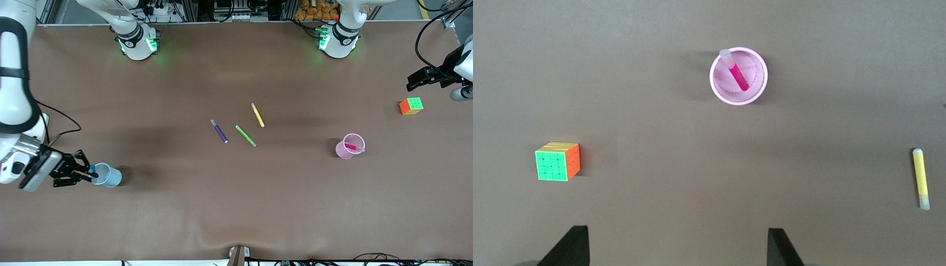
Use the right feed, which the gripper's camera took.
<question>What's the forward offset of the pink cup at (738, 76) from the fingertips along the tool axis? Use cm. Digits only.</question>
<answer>36</answer>
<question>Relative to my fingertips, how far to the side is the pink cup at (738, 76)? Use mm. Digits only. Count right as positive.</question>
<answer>79</answer>
